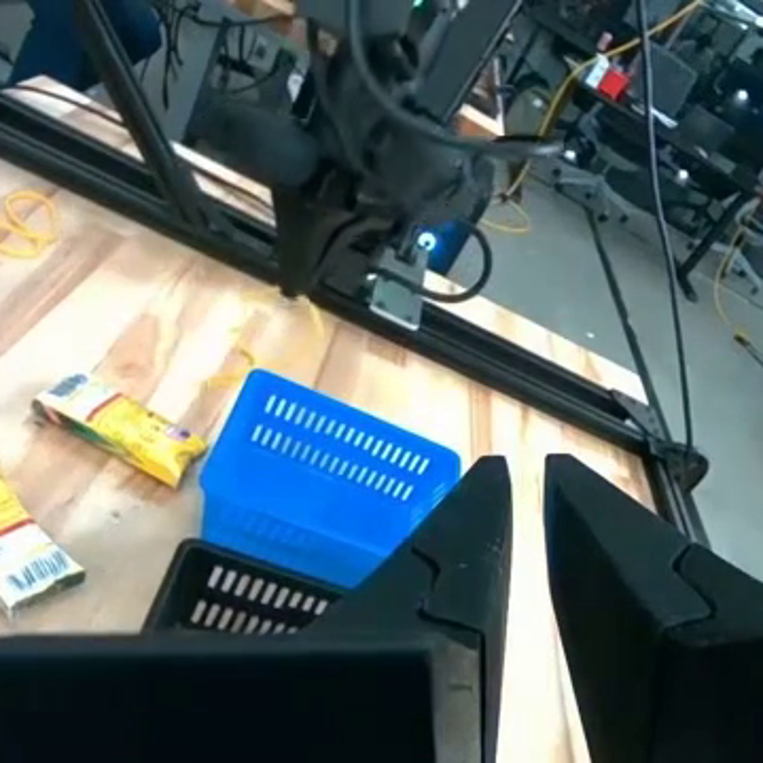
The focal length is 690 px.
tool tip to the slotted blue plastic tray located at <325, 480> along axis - 32.4 cm
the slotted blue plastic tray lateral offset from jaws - left 11.5 cm
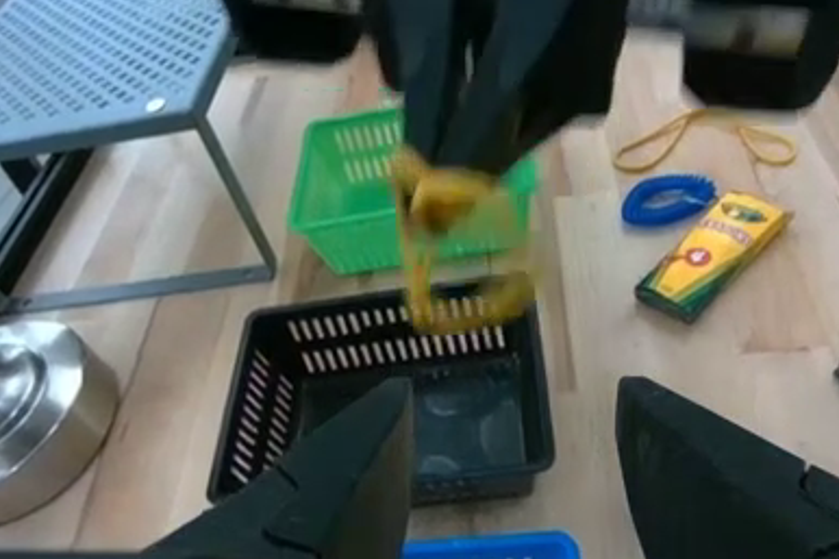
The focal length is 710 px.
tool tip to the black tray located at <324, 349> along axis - 25.9 cm
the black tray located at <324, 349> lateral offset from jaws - left 8.3 cm
